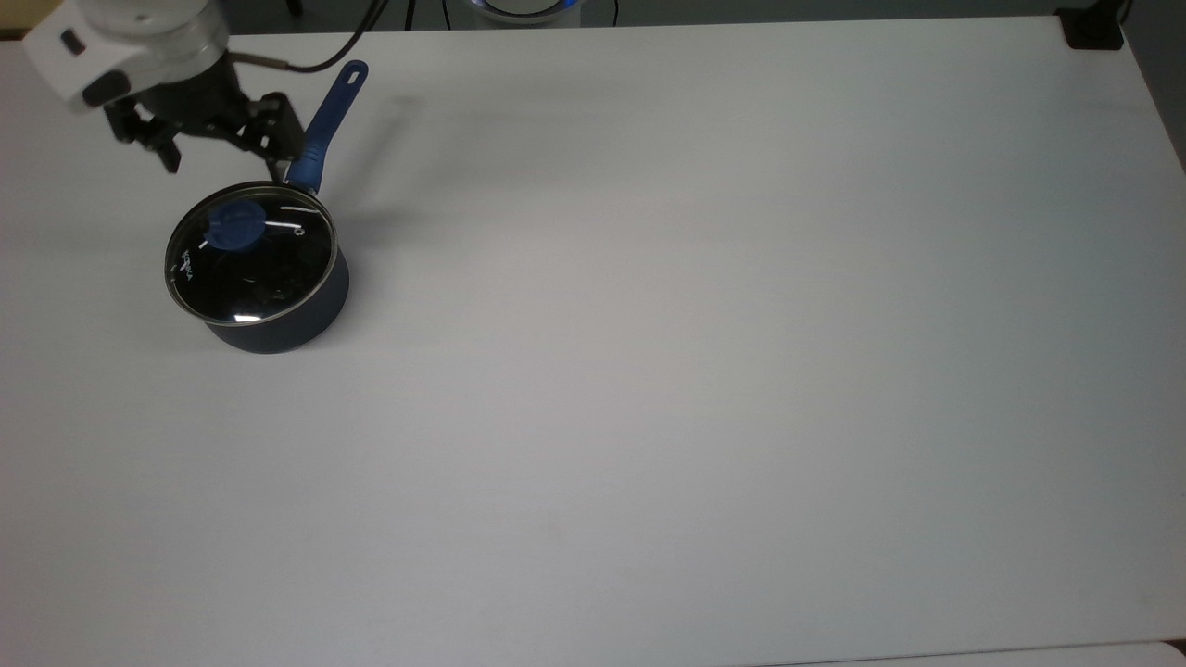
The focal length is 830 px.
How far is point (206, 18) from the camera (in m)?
0.562
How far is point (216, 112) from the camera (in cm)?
63.6
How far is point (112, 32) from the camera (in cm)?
53.6
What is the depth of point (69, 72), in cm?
54.3
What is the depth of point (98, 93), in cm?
55.4
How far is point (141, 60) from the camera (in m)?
0.551
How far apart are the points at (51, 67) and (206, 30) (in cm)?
10.0
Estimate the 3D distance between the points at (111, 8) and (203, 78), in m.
0.086
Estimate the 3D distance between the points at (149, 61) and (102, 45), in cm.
2.8
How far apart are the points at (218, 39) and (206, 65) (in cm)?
2.0
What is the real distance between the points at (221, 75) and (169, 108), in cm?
4.6
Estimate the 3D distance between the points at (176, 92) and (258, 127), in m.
0.102
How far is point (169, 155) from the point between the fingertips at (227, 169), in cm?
4.8
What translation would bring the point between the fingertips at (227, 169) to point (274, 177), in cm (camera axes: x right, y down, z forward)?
4.7, 1.0, -1.0
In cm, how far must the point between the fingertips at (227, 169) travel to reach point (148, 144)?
6.9
